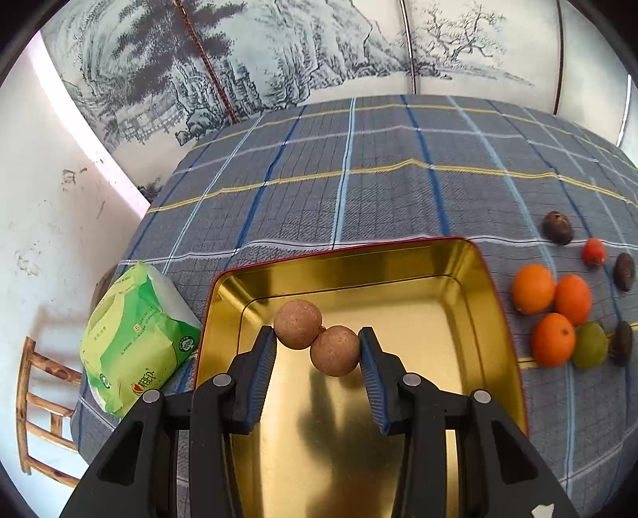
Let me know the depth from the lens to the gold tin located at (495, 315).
11.1 centimeters
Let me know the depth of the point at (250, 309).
19.2 centimeters
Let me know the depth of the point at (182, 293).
22.7 centimeters
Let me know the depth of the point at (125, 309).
15.3 centimeters
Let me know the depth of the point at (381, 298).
17.6 centimeters
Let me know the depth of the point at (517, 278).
13.6 centimeters
